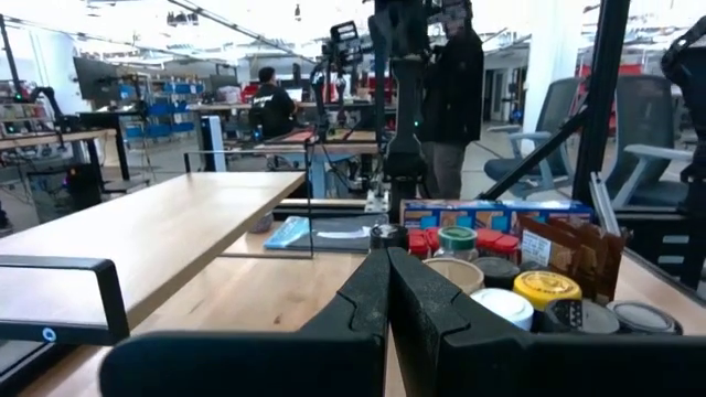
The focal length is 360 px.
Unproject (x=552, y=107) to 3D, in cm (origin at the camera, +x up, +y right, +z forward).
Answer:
(57.8, 121.2, 218.3)

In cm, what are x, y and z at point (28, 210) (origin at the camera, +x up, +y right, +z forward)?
(-7.8, -293.2, 316.4)

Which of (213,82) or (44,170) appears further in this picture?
(213,82)

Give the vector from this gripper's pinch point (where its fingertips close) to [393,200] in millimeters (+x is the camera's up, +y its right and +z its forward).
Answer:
(22, 70, 650)

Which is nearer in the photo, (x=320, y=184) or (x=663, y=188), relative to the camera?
(x=663, y=188)

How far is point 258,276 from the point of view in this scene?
1.786 feet

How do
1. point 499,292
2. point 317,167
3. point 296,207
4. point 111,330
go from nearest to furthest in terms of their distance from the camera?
point 111,330, point 499,292, point 296,207, point 317,167

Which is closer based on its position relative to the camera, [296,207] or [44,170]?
[296,207]

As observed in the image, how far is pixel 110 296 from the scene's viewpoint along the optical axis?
0.18m

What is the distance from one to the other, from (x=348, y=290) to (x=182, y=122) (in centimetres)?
503.6

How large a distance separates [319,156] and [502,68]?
3097 millimetres

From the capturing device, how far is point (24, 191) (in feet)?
10.47

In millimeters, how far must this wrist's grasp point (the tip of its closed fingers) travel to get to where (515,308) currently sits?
191

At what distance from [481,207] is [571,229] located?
0.974ft

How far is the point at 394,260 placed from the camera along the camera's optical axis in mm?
93

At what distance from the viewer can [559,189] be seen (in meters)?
1.83

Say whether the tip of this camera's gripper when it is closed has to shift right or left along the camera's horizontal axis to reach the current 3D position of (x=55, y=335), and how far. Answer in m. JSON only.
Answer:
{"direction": "left", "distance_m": 0.168}

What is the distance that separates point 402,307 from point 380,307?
0.86 inches

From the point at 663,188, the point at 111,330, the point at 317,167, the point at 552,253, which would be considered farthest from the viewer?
the point at 317,167

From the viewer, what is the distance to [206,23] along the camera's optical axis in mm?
4223

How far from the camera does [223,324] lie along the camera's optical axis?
429 millimetres

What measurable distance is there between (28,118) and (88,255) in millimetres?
3760

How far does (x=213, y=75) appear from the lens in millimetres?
4377

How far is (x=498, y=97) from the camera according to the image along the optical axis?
440.8cm

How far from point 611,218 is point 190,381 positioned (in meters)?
0.73

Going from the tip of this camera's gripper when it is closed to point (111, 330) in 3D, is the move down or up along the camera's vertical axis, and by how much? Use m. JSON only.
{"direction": "down", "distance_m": 0.048}

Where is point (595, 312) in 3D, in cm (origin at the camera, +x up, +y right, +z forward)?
(-7.8, 16.8, 24.8)
